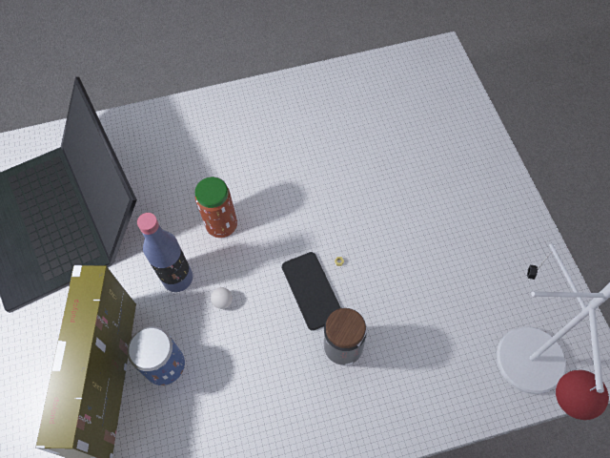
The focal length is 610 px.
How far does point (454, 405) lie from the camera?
41.06 inches

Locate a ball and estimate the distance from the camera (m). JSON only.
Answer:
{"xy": [580, 395], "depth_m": 0.780}

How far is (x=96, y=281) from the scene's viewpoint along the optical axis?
0.968m

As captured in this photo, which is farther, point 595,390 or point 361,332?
point 361,332

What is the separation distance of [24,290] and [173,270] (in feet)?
1.020

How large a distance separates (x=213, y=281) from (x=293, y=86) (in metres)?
0.492

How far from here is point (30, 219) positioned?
1212 millimetres

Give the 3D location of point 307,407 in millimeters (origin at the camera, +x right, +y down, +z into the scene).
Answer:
(4, 308, 1047)

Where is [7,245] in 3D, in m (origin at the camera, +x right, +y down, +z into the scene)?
(-0.582, 0.033, 1.189)

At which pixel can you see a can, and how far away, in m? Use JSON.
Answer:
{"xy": [155, 356], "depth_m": 0.982}

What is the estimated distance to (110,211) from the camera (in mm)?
1125

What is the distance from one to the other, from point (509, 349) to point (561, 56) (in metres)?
1.726

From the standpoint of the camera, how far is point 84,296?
95.7 centimetres

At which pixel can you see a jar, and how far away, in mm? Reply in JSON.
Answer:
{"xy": [215, 207], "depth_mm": 1094}

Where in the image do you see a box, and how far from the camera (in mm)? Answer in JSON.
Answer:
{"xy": [88, 367], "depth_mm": 907}

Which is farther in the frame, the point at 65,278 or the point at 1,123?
the point at 1,123

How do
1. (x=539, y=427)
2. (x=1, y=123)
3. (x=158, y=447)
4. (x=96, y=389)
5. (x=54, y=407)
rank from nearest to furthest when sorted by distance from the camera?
(x=54, y=407) < (x=96, y=389) < (x=158, y=447) < (x=539, y=427) < (x=1, y=123)

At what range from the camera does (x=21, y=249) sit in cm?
118.4

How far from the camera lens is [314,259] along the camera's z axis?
3.823 ft

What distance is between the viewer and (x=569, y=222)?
206.4 cm

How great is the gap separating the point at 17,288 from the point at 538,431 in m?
1.442
